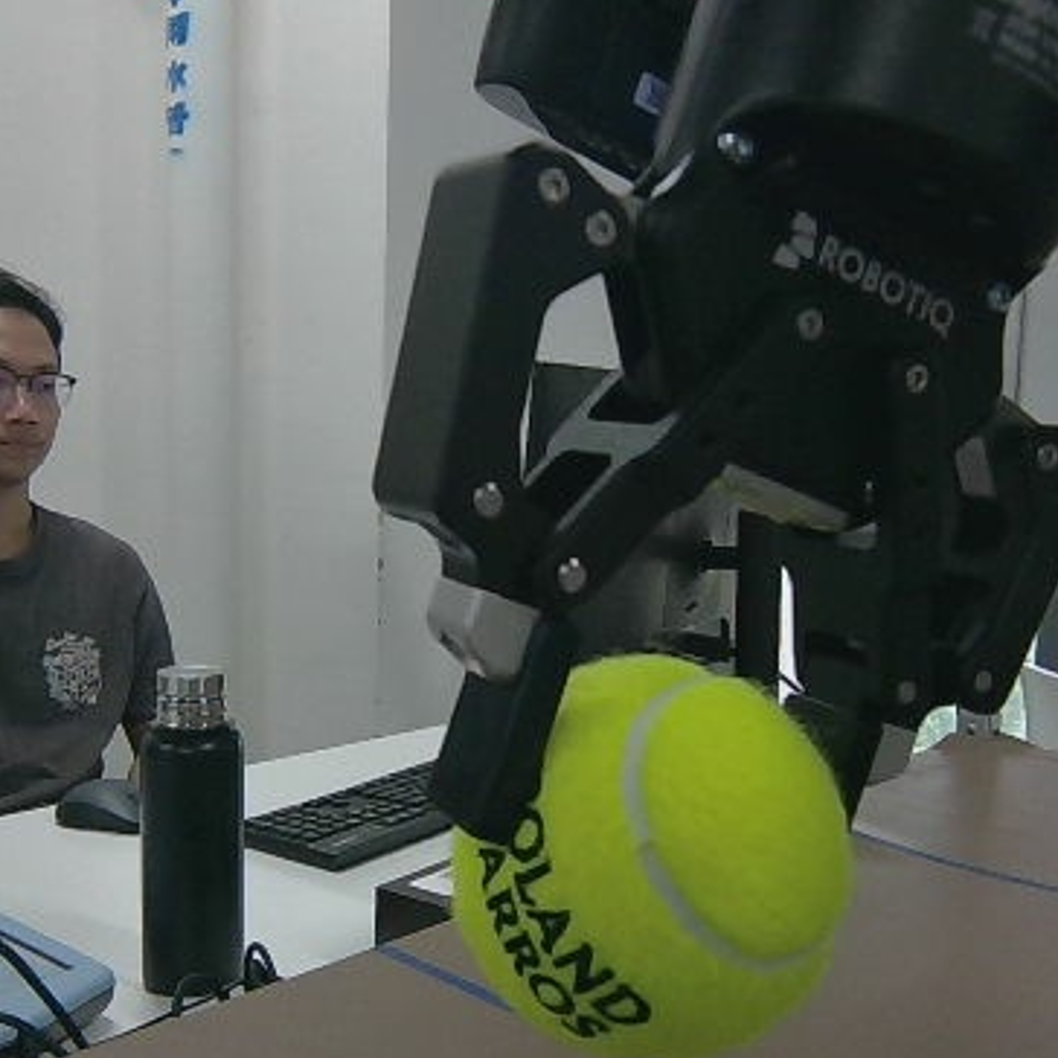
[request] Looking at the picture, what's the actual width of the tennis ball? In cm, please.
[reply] about 5.3 centimeters
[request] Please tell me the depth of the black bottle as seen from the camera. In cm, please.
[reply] about 92.0 centimeters
